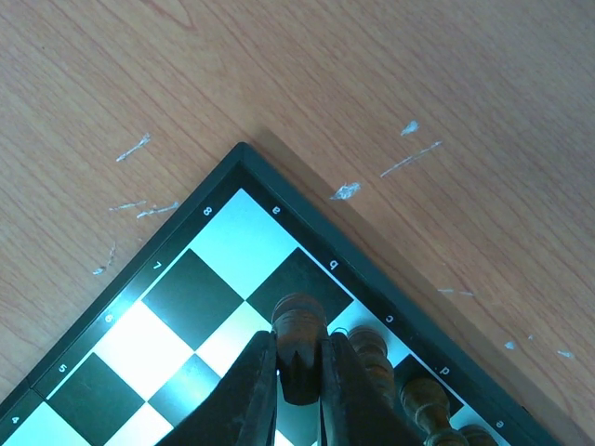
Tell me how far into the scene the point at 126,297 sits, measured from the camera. Estimated at 153 millimeters.
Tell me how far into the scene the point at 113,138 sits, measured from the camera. Estimated at 164 millimeters.
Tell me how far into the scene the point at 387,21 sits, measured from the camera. Estimated at 153 millimeters.
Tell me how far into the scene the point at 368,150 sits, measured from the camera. Estimated at 158 millimeters.
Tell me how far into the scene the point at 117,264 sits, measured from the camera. Estimated at 169 millimeters.
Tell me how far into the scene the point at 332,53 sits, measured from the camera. Estimated at 156 millimeters.
